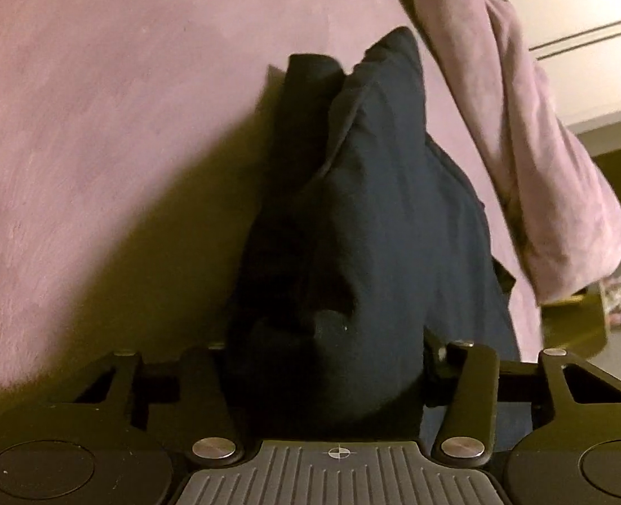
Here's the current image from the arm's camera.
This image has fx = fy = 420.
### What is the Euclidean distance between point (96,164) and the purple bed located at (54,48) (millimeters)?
55

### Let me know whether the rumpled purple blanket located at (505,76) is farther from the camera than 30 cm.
yes

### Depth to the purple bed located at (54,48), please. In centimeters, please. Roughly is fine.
14

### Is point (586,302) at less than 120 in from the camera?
yes

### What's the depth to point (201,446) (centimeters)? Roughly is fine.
6

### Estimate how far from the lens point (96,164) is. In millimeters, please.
149

